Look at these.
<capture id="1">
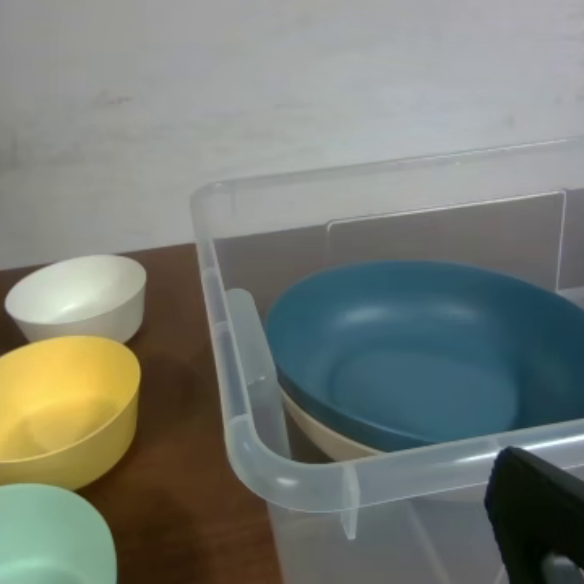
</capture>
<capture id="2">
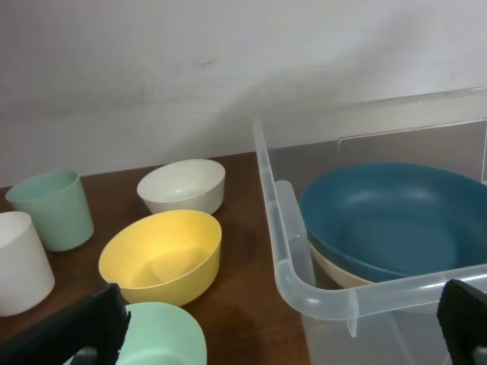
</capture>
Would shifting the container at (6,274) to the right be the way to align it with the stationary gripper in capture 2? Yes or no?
Yes
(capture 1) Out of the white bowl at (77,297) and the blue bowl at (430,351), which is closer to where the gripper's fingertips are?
The blue bowl
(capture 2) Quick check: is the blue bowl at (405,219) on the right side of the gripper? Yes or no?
Yes
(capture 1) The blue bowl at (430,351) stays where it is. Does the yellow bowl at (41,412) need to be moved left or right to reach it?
Right
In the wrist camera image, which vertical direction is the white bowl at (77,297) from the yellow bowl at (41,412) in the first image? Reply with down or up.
Up
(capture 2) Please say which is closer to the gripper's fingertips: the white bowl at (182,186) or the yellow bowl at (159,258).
The yellow bowl
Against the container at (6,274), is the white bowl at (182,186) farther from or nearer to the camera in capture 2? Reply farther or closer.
Farther
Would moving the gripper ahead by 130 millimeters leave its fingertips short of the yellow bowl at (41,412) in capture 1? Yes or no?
Yes
